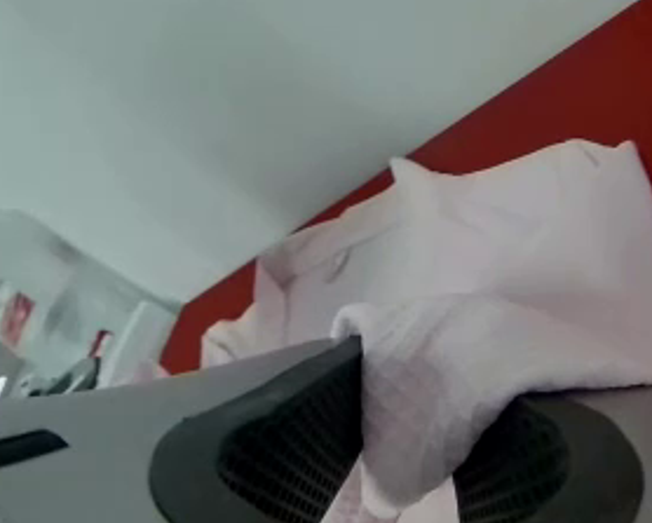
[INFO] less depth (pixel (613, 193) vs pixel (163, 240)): Pixel (613, 193).
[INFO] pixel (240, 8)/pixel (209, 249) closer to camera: Pixel (240, 8).
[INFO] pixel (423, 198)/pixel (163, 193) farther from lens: Pixel (163, 193).
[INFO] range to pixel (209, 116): 34.7 centimeters.
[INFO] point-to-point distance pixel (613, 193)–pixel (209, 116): 35.8 centimeters.
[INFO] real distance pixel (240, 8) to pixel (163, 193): 32.8 centimeters.
